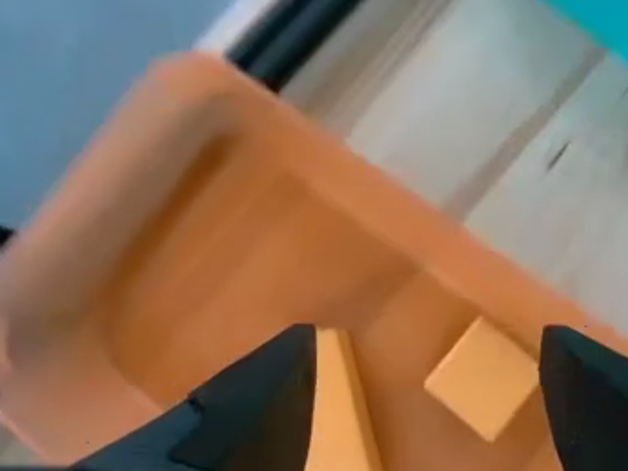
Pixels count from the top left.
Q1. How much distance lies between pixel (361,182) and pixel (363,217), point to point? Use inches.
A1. 1.1 in.

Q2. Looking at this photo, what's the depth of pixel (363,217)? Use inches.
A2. 9.3 in.

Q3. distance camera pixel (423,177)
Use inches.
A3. 9.3 in.

